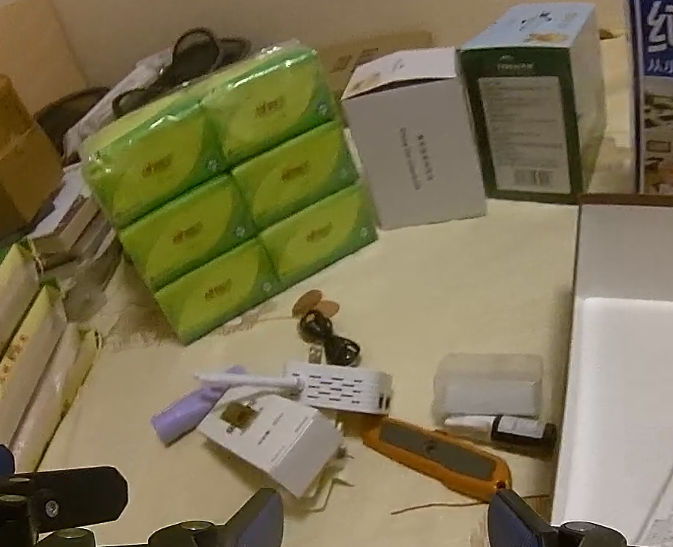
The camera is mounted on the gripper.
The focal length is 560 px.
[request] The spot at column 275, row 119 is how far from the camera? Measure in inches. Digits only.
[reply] 22.6
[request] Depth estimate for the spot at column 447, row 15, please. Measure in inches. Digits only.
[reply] 46.7
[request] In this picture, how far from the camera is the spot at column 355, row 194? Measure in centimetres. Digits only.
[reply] 64.8
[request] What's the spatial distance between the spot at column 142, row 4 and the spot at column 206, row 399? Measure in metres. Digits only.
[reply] 1.159
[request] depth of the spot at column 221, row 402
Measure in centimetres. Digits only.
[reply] 48.6
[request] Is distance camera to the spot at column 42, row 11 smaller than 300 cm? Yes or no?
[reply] Yes.
